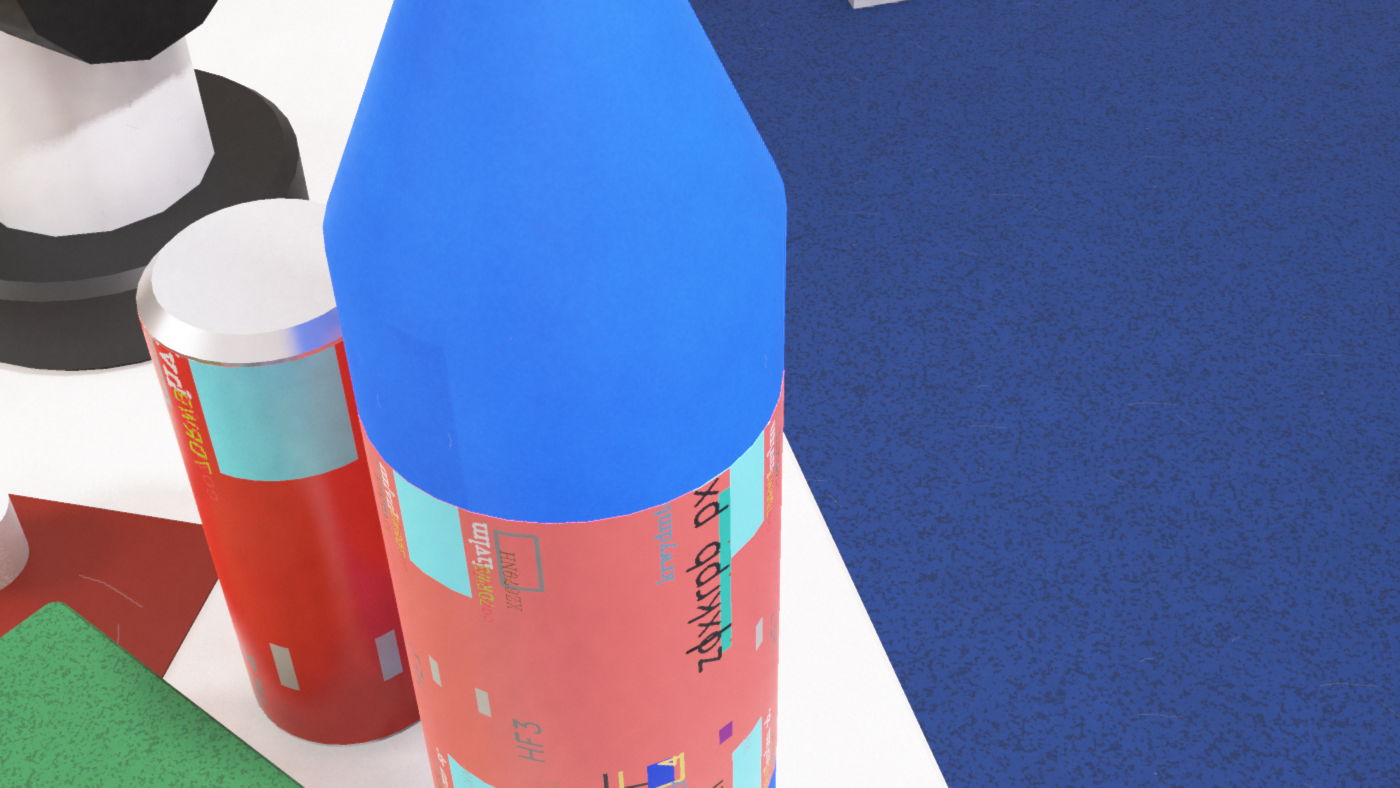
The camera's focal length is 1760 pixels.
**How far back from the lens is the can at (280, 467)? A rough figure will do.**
approx. 37 centimeters

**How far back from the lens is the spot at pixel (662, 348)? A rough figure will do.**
approx. 27 centimeters

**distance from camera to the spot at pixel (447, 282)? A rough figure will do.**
approx. 26 centimeters

